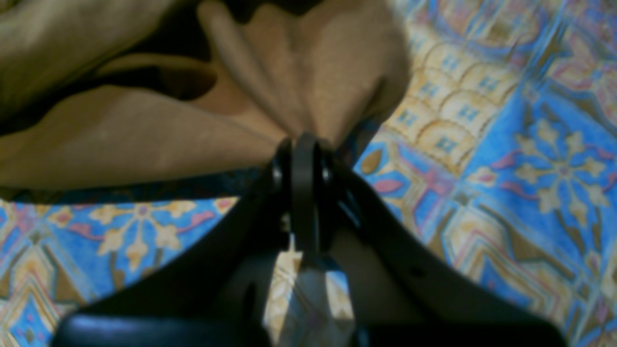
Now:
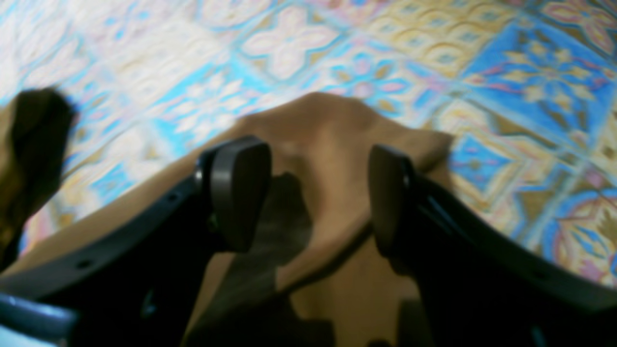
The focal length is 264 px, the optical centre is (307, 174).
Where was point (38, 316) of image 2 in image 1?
on the gripper
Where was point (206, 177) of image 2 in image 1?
on the gripper
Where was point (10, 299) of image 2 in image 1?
on the gripper
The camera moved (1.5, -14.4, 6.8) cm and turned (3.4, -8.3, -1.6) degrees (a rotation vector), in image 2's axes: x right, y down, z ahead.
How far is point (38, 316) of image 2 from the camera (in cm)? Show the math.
Match in image 1: it moves with the camera, so can't triangulate
Estimated depth ≈ 4.1 cm
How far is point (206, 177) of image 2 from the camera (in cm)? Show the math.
Match in image 1: it moves with the camera, so can't triangulate
Estimated depth ≈ 8.4 cm
